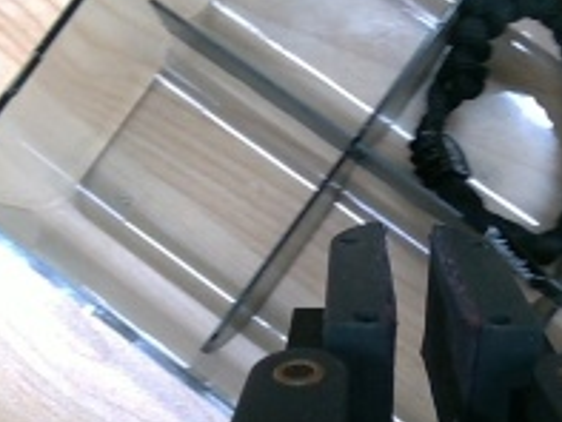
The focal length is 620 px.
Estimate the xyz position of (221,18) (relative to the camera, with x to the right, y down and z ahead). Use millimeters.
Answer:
(-16, -52, 177)

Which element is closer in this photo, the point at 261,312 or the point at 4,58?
the point at 261,312

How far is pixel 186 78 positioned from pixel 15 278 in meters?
0.073

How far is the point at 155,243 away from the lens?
174mm

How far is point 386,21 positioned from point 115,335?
11.2 cm

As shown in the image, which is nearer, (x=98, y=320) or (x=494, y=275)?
(x=494, y=275)

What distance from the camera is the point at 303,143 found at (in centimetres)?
16.9

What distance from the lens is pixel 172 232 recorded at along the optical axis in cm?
17.3

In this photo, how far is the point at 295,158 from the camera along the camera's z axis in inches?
6.66

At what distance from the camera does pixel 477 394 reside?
7.3 cm

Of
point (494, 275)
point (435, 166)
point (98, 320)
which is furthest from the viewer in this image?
point (98, 320)

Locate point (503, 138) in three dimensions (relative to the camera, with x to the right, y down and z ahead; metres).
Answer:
(0.059, -0.019, 0.160)

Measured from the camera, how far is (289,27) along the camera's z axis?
6.83 inches

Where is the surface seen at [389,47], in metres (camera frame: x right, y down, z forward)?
(0.030, -0.044, 0.168)

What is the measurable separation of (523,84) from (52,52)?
0.373ft

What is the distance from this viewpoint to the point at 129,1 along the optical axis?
18.3cm

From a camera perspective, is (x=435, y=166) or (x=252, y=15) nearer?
(x=435, y=166)

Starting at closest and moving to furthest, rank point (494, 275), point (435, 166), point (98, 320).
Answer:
point (494, 275), point (435, 166), point (98, 320)

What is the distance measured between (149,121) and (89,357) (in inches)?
2.63

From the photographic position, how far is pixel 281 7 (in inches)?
6.88

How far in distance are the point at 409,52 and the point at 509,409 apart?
11.6 cm

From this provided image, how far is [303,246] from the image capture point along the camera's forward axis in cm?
16.6

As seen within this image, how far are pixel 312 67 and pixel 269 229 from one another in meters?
0.045
